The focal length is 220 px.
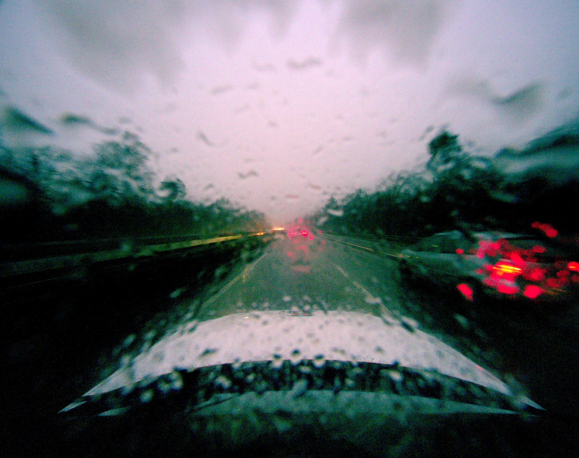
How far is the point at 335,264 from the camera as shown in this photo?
8891 millimetres

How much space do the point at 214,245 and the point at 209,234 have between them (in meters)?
0.51

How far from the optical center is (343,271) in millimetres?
7648

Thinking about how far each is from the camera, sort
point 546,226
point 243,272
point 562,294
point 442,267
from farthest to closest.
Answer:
1. point 243,272
2. point 442,267
3. point 546,226
4. point 562,294

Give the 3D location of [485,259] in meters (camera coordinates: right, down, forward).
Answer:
(3.33, 0.54, 3.77)

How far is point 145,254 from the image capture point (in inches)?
236

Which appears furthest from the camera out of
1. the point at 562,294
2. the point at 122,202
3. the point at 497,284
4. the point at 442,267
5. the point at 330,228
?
the point at 330,228

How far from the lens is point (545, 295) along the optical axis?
110 inches

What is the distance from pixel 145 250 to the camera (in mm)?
5654

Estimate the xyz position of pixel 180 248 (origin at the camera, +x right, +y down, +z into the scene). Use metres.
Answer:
(-4.34, 0.78, 8.33)

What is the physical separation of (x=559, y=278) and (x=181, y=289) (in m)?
6.73

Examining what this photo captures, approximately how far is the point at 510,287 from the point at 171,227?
8.90 meters

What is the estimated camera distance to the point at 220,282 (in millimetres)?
6322

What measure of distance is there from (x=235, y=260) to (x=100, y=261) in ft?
20.3

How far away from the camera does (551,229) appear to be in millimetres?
2824

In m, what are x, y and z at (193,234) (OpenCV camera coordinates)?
(-4.05, 0.29, 8.78)

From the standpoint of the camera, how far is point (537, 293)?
117 inches

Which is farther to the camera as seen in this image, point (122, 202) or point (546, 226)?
point (122, 202)

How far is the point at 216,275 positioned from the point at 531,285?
24.5ft

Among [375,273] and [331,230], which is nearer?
[375,273]

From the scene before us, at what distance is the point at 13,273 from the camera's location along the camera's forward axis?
3122 millimetres

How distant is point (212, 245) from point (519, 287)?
943cm

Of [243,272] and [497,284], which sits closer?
[497,284]
